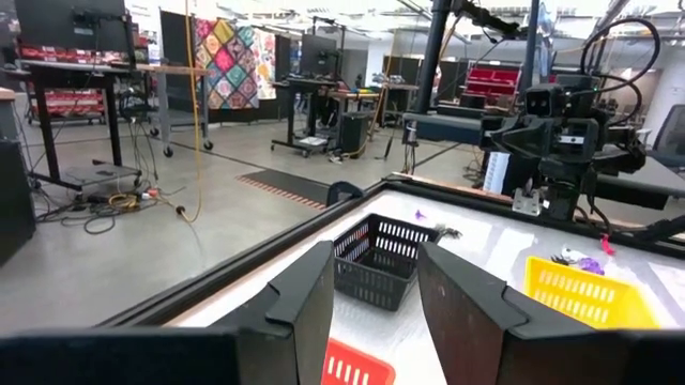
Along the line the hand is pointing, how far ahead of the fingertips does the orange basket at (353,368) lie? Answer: 94 millimeters.
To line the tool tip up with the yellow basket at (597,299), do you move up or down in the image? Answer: Down.
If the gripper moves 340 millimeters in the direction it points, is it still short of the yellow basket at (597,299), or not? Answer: No.
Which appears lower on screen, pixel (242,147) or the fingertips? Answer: The fingertips.
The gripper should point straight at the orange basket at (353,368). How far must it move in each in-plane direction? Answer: 5 millimeters to the left, 145 millimeters down.
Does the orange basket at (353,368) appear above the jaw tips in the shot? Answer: No.
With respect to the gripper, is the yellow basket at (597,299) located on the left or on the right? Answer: Right.
